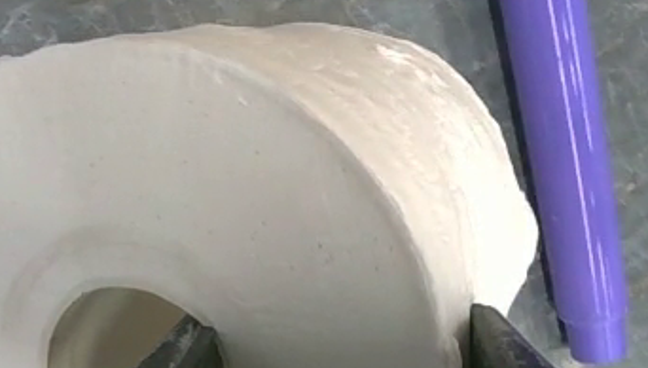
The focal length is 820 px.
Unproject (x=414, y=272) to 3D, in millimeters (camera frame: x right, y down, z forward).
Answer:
(13, 13, 119)

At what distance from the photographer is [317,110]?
0.121 m

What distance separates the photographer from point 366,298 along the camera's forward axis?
0.399 feet

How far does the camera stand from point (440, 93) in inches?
7.04

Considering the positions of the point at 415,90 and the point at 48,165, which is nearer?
the point at 48,165

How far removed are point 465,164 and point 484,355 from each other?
0.054m

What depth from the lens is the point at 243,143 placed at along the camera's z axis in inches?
4.85

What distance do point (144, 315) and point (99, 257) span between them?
0.015 m

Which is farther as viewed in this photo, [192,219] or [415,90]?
[415,90]

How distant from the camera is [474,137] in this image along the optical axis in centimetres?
18.1

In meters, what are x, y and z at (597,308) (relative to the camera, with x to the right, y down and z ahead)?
(0.119, 0.054, 0.349)

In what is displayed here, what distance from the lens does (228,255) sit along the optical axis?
127 millimetres

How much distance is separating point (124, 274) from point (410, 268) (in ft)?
0.155

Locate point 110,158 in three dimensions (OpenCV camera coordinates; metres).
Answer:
(-0.033, -0.004, 0.130)

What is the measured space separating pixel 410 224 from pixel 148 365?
0.136 ft

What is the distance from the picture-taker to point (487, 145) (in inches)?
7.37

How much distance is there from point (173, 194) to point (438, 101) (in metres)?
0.069

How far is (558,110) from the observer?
1.101ft

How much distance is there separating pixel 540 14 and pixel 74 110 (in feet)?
0.795

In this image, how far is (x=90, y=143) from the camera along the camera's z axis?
0.430 feet
